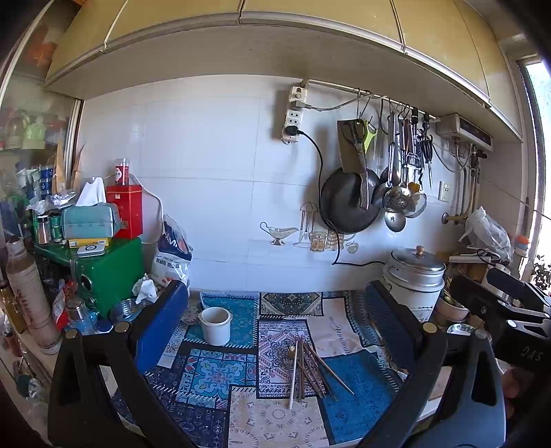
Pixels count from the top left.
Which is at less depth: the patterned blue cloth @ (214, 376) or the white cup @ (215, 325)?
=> patterned blue cloth
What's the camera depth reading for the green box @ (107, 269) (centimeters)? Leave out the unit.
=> 45.7
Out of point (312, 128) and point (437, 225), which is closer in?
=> point (312, 128)
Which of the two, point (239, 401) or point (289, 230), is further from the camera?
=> point (289, 230)
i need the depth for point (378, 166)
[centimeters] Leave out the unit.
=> 68.9
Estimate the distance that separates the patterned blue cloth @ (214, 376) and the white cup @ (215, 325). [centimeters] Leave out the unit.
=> 14.5
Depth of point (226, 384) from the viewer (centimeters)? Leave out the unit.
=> 39.5
